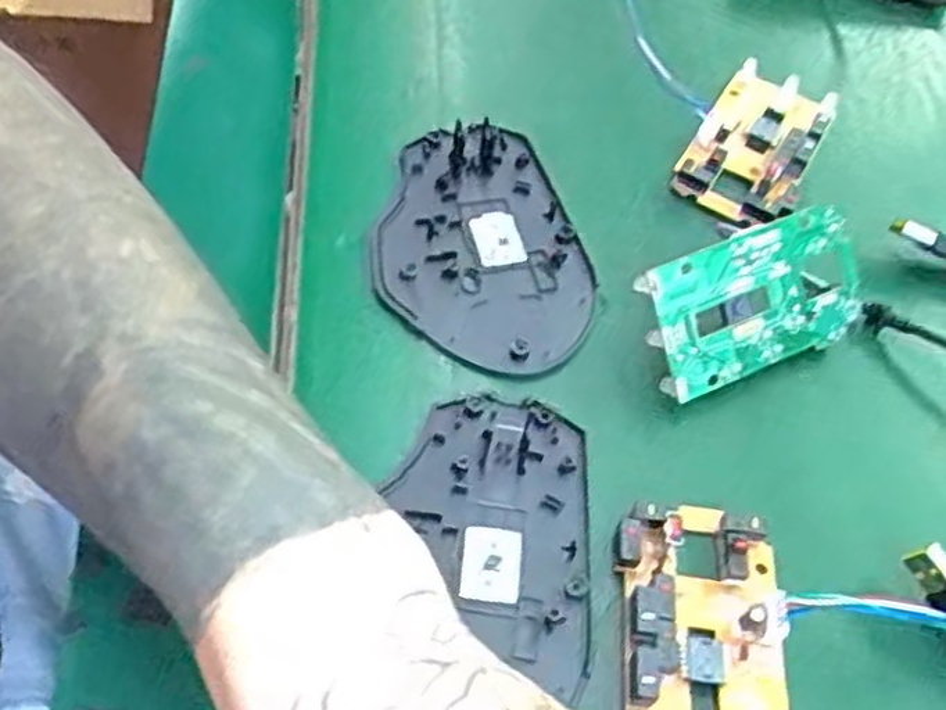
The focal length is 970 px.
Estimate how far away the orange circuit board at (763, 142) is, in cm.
38.3
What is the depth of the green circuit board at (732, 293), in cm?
31.9
